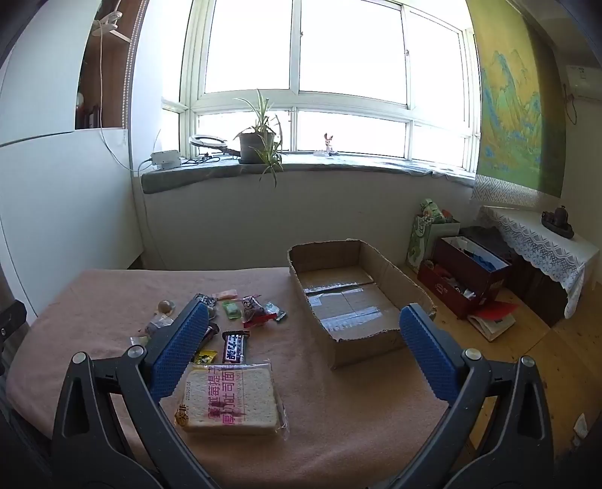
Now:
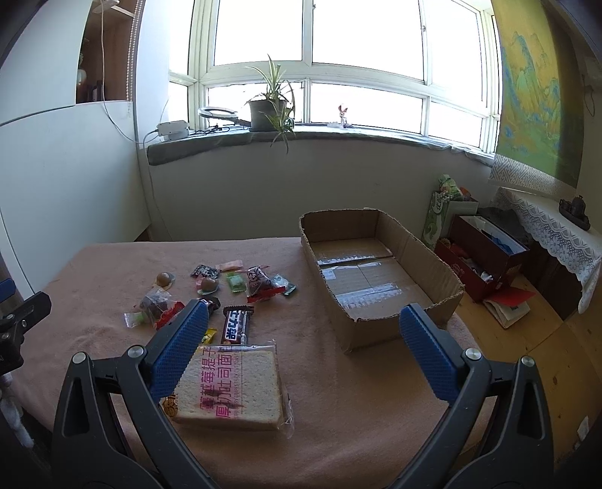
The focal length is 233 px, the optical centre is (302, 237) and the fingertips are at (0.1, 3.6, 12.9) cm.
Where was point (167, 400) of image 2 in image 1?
[178, 411]
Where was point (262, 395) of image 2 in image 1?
[260, 404]
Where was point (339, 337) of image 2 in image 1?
[325, 356]
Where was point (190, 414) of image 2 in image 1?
[200, 423]
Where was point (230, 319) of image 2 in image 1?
[229, 342]
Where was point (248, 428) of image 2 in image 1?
[249, 433]
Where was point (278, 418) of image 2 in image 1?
[276, 423]
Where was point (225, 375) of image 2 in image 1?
[228, 389]
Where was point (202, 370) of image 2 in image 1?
[208, 385]
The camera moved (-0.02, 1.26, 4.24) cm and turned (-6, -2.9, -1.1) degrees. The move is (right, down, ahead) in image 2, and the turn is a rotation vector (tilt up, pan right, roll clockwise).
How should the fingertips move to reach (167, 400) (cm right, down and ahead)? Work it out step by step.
In image 1: (178, 411)
Lens distortion: noticeable, but triangulation still works here
Corrected for the turn = (178, 411) rotated by (6, 2.9, 1.1) degrees = (198, 370)
Shift in x = 198 − 167 = 31 px
Pixels from centre = 198 − 302 = -104 px
Depth = (focal length × move right − pixels from centre × move ahead) / shift = (233 × (-0.02) − (-104) × 4.24) / 31 = (-4.66 − (-440.96)) / 31 = 436.3 / 31 = 14.1 cm
Right of the camera ≈ -12.0 cm
Down from the camera ≈ 14.4 cm
Offset = (right, down, depth) − fingertips = (-12.0, 14.4, 14.1) − (0.1, 3.6, 12.9) = (-12.1, 10.8, 1.2) cm
Would closing now pinch that exact spot? no
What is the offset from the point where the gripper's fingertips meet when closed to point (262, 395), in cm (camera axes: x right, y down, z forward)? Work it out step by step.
In image 1: (260, 404)
Lens distortion: too large to triangulate
Estimated depth ≈ 16.5 cm
Right of the camera ≈ -3.5 cm
Down from the camera ≈ 13.7 cm
Offset = (right, down, depth) − fingertips = (-3.5, 13.7, 16.5) − (0.1, 3.6, 12.9) = (-3.6, 10.1, 3.6) cm
Would closing now pinch that exact spot? no
